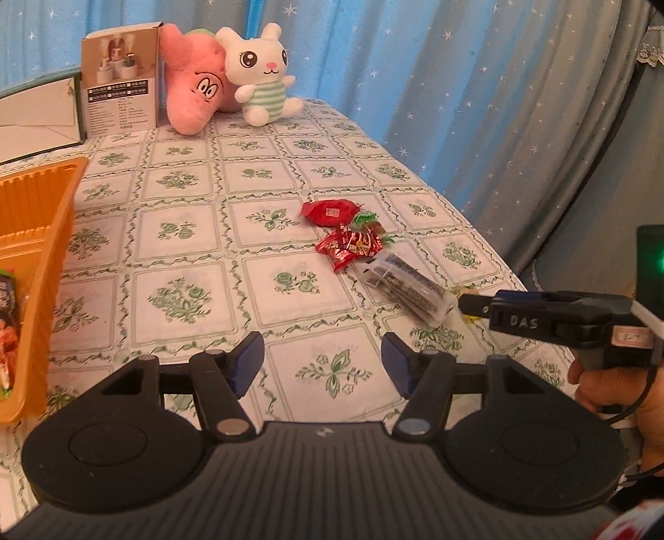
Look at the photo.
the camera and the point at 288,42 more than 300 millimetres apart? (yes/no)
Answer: yes
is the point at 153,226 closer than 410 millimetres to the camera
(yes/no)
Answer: yes
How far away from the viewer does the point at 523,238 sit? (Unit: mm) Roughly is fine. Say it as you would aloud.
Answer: one thousand eighty-two millimetres
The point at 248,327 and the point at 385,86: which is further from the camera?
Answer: the point at 385,86
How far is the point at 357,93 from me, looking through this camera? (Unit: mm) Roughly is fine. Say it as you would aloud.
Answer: seven hundred thirty-five millimetres
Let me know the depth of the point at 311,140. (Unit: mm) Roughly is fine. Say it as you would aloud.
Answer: four hundred eighty millimetres
